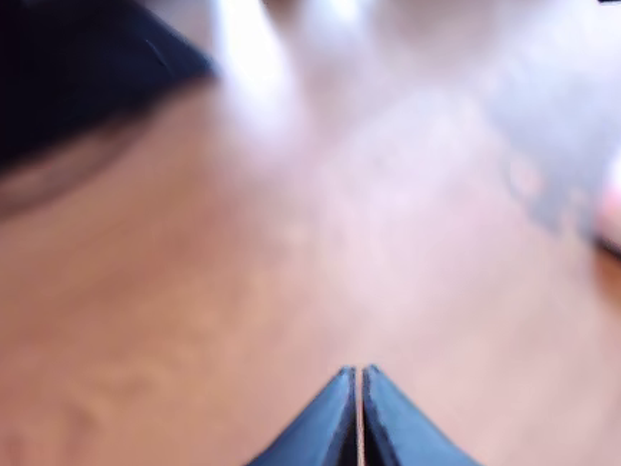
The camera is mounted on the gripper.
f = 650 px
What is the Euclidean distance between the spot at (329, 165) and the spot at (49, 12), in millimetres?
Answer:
271 millimetres.
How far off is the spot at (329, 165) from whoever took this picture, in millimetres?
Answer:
422 millimetres.
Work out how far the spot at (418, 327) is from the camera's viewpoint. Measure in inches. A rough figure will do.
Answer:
13 inches.
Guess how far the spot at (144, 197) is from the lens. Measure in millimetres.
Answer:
398 millimetres.
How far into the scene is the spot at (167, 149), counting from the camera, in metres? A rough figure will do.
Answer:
0.43 metres.
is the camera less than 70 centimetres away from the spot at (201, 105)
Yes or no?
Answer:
Yes.
